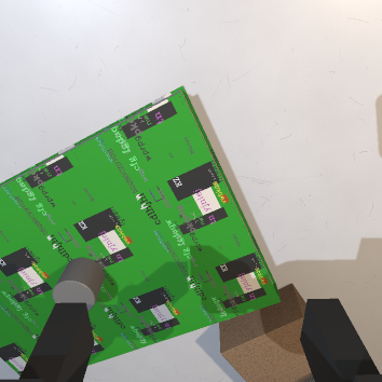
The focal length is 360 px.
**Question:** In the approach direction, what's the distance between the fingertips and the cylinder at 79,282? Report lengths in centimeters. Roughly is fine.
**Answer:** ~8 cm.

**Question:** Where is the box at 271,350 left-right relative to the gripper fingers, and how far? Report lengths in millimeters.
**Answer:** Right 58 mm.

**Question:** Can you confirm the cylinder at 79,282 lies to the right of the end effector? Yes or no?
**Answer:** No.

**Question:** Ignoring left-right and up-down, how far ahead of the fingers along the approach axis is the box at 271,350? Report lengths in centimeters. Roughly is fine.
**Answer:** ~9 cm.

